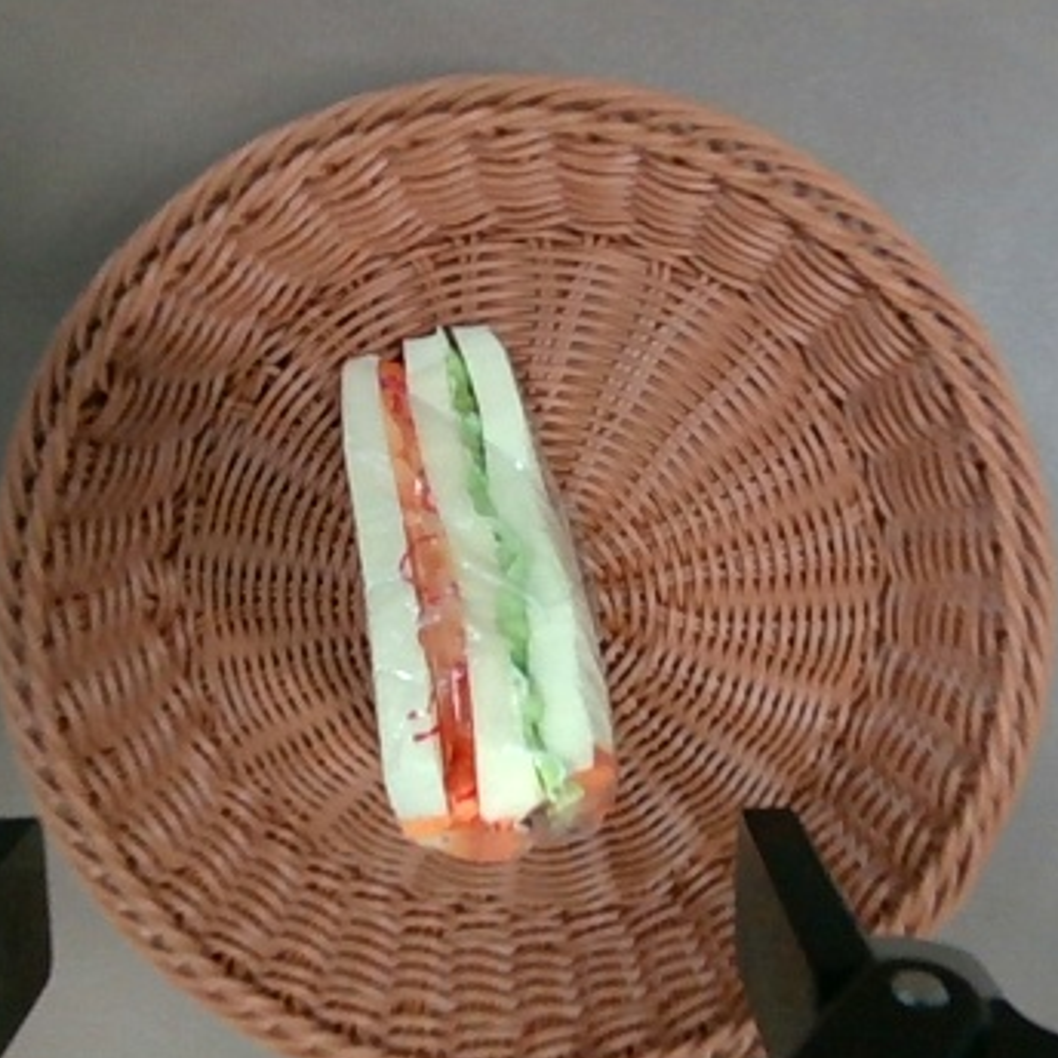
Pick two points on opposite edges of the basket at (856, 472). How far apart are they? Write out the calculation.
Actual size ≈ 28.8 cm
Edge pixels: (100, 897), (936, 278)
Apparent size = √((936 − 100)² + (897 − 278)²) = 1040 px
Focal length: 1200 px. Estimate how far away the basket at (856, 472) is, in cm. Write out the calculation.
Depth = focal length × actual size / apparent size = 1200 × 28.8 / 1040 = 33.2 cm
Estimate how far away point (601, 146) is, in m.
0.311
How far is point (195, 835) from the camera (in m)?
0.359
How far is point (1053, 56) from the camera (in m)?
0.353
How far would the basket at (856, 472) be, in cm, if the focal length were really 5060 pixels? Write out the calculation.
Depth = focal length × actual size / apparent size = 5060 × 28.8 / 1040 = 140.1 cm
